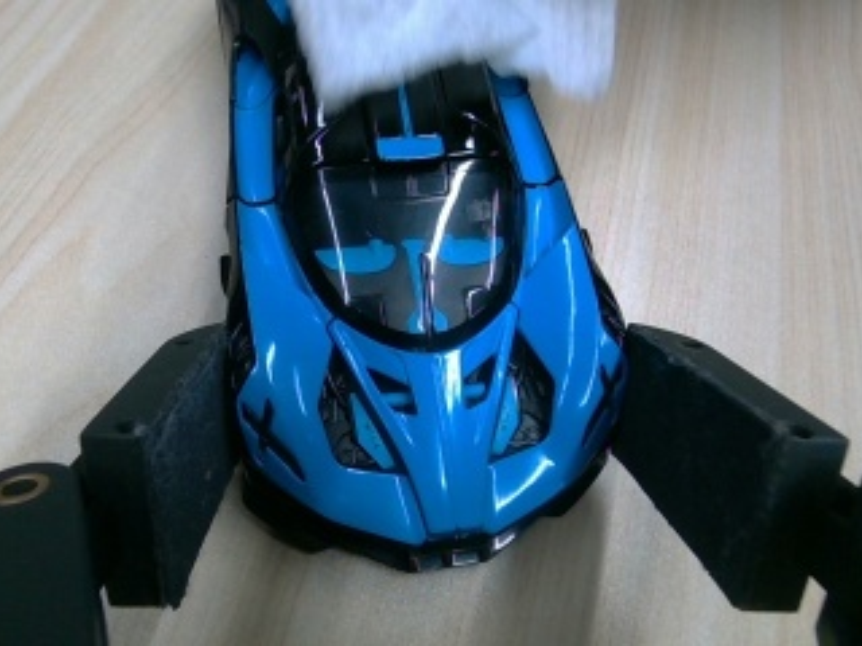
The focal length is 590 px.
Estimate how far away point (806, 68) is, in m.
0.166
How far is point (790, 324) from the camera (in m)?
0.130
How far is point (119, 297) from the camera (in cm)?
12.3
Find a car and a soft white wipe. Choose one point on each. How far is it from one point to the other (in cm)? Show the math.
Car: pixel (426, 327), depth ≈ 8.4 cm
Soft white wipe: pixel (375, 41), depth ≈ 9.2 cm
Gap in the image plane ≈ 4.6 cm
Depth gap = 9.2 - 8.4 = 0.8 cm
Total distance = √(gap in the image plane² + depth gap²) = √(4.6² + 0.8²) = 4.7 cm
